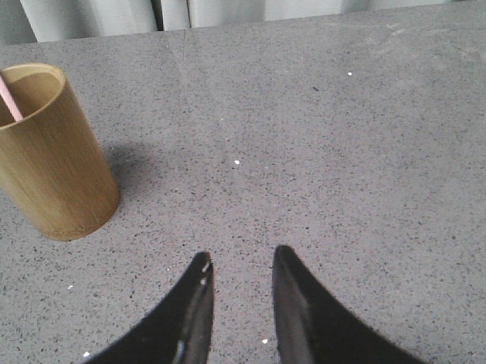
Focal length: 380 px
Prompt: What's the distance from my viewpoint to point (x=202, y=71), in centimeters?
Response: ~50.6 cm

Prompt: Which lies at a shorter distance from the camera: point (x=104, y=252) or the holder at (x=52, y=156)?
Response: the holder at (x=52, y=156)

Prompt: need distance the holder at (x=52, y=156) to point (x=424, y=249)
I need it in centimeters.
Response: ~29.2 cm

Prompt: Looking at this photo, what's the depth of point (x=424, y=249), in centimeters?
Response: ~30.9 cm

